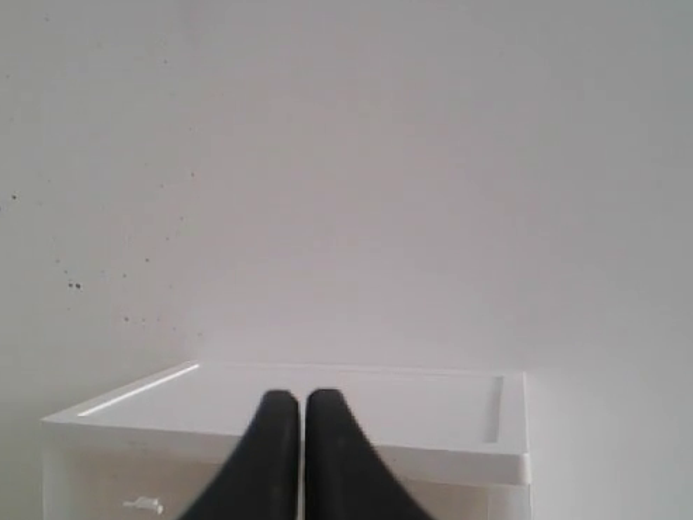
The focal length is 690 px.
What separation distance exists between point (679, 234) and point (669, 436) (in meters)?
0.183

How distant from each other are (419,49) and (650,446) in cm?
42.8

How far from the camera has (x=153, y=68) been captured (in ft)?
2.481

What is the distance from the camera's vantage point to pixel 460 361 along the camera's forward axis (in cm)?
69.5

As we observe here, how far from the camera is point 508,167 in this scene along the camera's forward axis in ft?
2.201

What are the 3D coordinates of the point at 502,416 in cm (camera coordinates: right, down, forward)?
(11.6, 11.7, 52.8)

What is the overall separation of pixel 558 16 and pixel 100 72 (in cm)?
48.9

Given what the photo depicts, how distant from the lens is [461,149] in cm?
68.0

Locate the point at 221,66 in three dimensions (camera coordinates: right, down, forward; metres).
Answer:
(-0.134, -0.207, 0.736)

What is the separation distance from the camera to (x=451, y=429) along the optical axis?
1.652ft

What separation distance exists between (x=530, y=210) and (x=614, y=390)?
0.599ft

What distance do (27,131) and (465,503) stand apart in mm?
651

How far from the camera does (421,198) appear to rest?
0.694 m

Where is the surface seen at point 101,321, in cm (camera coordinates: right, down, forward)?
(-28.6, 7.2, 80.0)

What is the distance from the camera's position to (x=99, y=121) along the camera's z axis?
30.66 inches

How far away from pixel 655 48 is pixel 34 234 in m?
0.689

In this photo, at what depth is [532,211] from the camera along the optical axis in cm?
66.8

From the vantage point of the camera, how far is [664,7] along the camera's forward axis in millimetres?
627
